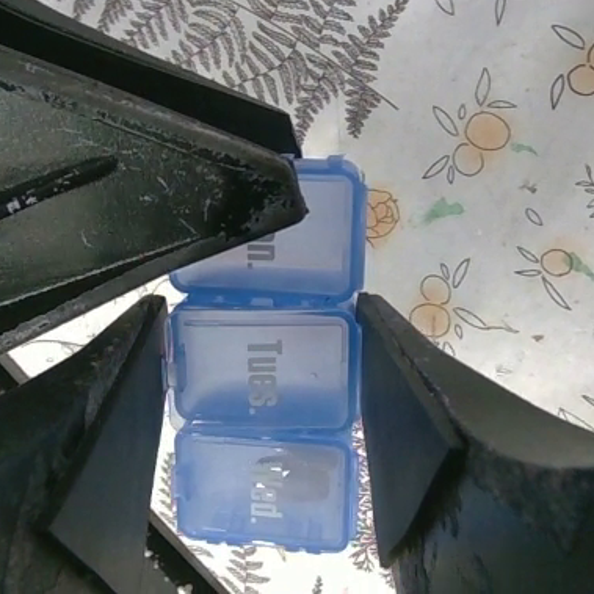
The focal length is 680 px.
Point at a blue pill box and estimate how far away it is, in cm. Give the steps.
Position in the image: (265, 488)
Edge pixels: (173, 487), (356, 493)
Size in pixels = sqrt((356 - 173)**2 + (493 - 487)**2) = 183 px
Actual size ~ 3.9 cm
Depth = focal length * actual size / size in pixels = 680 * 3.9 / 183 = 14.5 cm
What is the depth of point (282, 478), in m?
0.142
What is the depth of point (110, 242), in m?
0.129
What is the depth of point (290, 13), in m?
0.223
